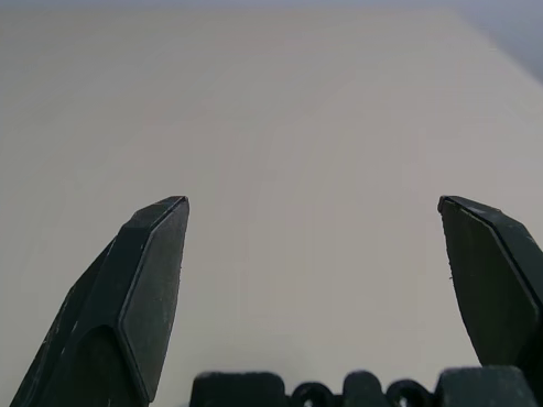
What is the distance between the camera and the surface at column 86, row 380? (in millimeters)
76 mm

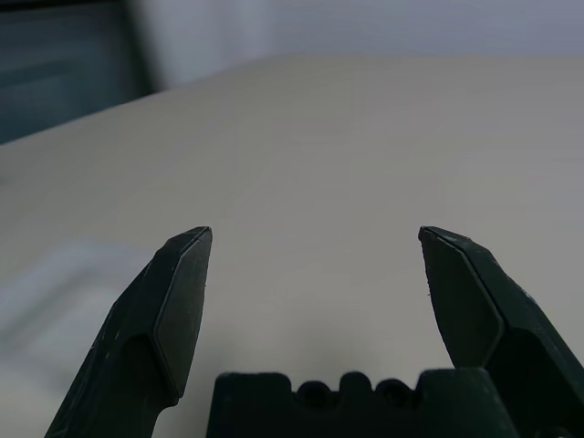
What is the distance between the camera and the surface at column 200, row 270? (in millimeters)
110 mm

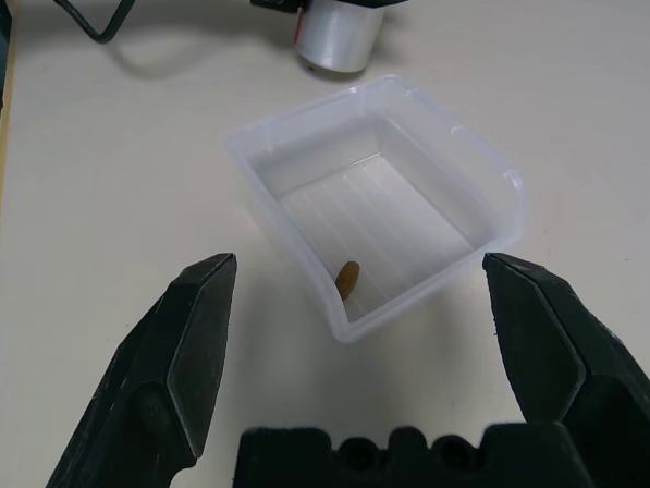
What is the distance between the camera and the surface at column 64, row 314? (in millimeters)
180 mm

